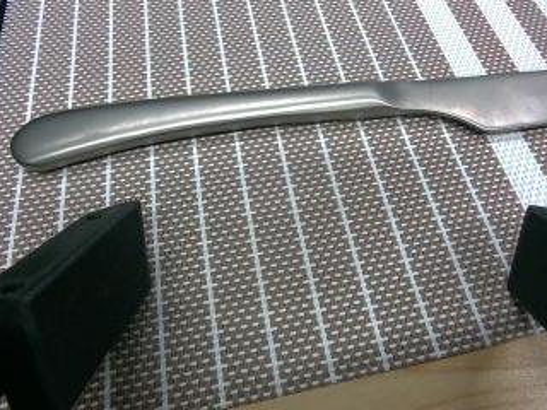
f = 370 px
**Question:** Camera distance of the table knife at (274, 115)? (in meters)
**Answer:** 0.110 m

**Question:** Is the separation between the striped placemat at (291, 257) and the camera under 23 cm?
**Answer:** Yes

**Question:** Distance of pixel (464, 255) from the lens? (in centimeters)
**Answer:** 9.4 cm

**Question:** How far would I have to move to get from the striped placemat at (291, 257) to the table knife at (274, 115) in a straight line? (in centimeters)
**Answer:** 4.3 cm

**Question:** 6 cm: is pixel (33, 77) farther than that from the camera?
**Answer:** Yes

